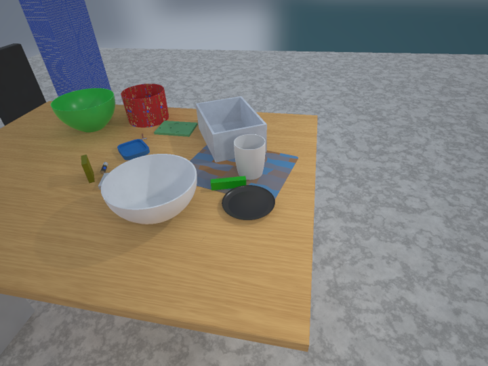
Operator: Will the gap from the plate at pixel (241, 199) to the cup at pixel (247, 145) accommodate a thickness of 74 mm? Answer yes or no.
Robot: no
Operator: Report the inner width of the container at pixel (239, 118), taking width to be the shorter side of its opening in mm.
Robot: 162 mm
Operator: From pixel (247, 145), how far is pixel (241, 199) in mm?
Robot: 186 mm
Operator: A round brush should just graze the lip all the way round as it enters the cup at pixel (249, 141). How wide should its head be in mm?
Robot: 87 mm
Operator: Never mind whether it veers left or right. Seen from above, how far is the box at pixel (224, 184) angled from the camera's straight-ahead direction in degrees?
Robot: 85 deg
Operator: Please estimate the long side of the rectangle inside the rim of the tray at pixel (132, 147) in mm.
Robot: 86 mm
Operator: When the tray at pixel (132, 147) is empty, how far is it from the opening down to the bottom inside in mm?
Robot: 8 mm
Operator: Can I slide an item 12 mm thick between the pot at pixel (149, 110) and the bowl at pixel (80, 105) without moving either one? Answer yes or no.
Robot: yes
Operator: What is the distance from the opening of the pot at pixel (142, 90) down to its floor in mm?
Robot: 115 mm
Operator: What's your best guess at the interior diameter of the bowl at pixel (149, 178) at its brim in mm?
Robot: 221 mm
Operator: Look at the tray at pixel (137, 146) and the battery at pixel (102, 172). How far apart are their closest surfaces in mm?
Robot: 53 mm
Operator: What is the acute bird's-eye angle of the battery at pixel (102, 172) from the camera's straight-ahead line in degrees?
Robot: 7 deg
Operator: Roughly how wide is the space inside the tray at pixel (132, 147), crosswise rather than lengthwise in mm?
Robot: 75 mm
